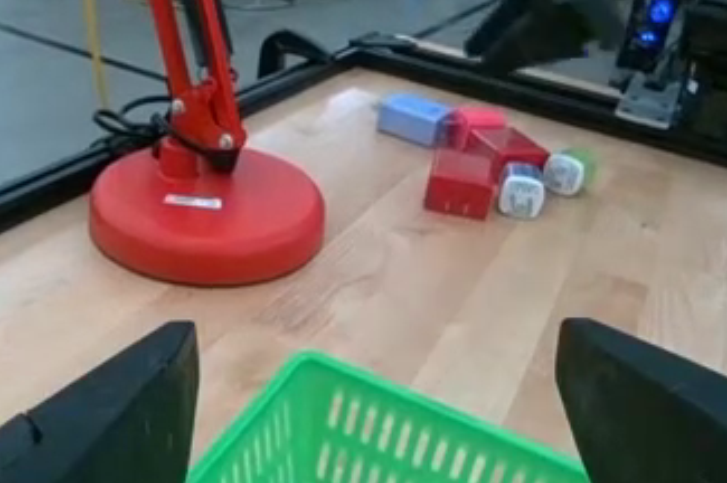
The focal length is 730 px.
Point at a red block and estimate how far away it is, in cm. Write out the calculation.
Position in the image: (459, 184)
Edges: (431, 177), (492, 189)
Size in the image = sqrt((492 - 431)^2 + (189 - 177)^2) = 62 px
Real size ≈ 4.3 cm
Depth = focal length * real size / size in the image = 730 * 4.3 / 62 = 50.6 cm
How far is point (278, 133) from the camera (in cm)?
60.9
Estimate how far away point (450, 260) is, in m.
0.459
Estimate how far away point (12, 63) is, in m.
3.115
